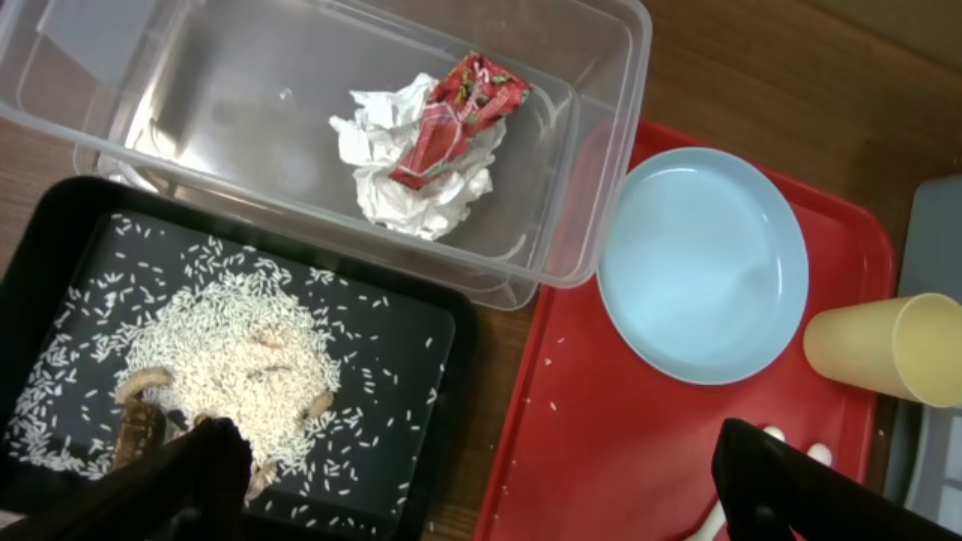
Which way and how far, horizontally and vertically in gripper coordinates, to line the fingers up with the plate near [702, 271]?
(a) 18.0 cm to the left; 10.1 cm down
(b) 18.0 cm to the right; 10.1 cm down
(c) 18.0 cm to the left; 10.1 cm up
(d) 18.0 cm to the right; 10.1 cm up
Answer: b
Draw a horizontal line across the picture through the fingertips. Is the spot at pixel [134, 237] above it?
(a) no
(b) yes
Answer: b
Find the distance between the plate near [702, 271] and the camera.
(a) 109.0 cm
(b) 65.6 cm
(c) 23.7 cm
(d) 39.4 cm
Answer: d
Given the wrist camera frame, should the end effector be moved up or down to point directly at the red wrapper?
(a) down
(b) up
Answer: b
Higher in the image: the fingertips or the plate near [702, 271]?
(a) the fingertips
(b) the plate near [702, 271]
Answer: b
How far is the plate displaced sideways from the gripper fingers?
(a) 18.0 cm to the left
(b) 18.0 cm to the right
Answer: b
